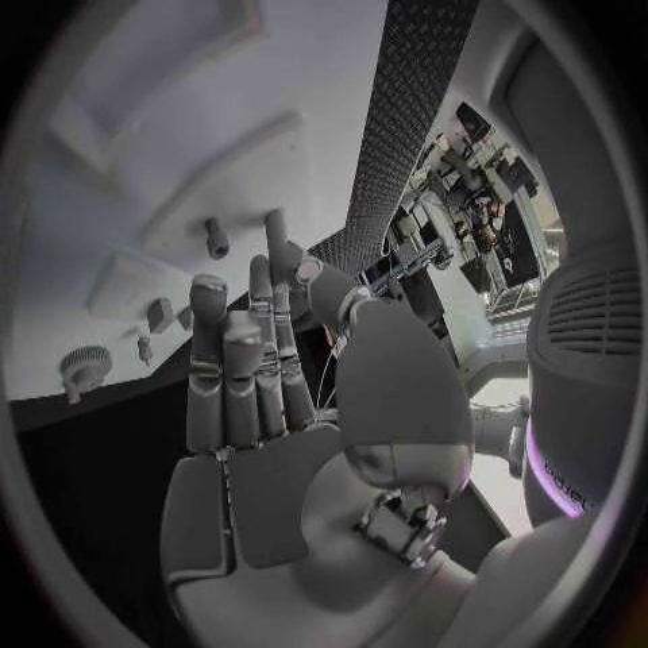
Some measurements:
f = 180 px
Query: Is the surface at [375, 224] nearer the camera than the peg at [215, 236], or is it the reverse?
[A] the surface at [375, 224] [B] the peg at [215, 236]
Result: B
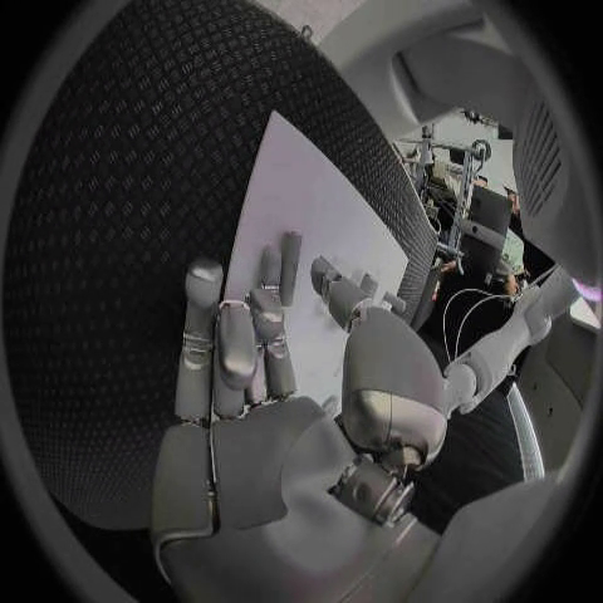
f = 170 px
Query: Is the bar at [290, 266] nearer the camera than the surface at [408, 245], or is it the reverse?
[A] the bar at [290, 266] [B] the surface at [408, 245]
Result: A
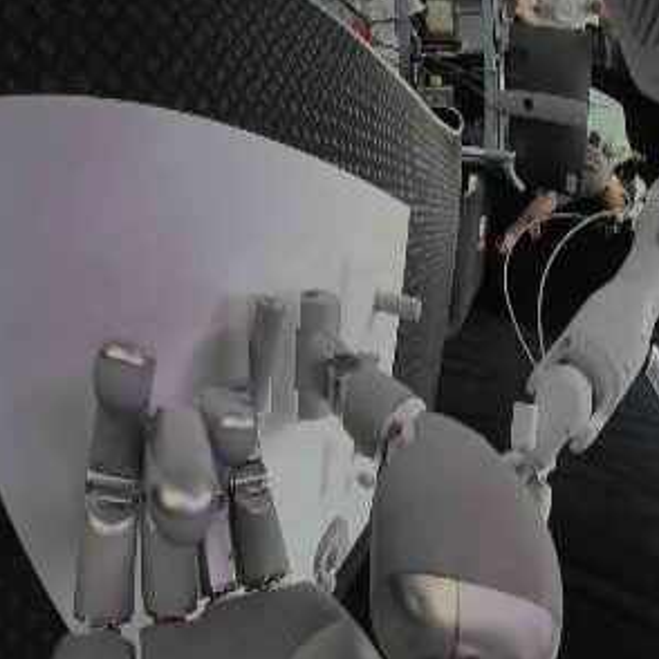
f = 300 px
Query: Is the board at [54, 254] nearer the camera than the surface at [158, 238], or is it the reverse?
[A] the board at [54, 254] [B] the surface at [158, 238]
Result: A
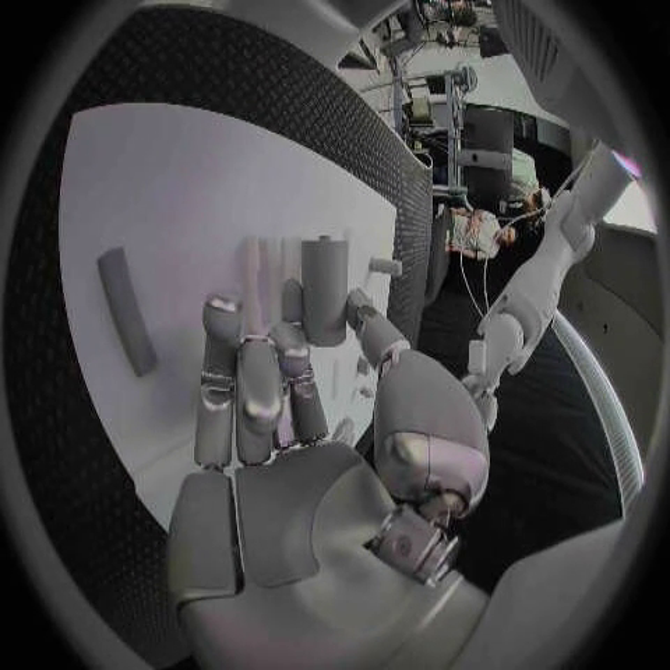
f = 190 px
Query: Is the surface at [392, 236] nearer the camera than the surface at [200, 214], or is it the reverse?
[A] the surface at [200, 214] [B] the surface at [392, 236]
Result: A
